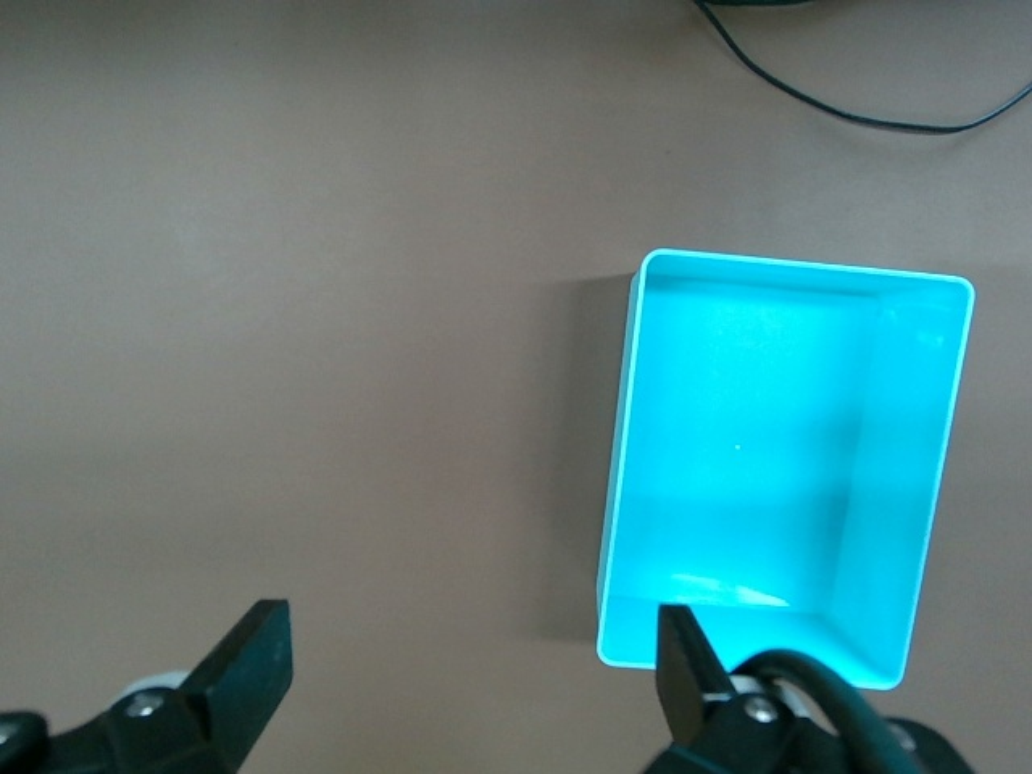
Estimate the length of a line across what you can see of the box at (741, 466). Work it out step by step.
Physical size ~ 24.0 cm
Edges: (613, 452), (938, 489)
Size in the image = sqrt((938 - 613)**2 + (489 - 452)**2) = 327 px
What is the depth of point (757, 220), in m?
0.531
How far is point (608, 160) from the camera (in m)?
0.526
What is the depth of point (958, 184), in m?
0.525
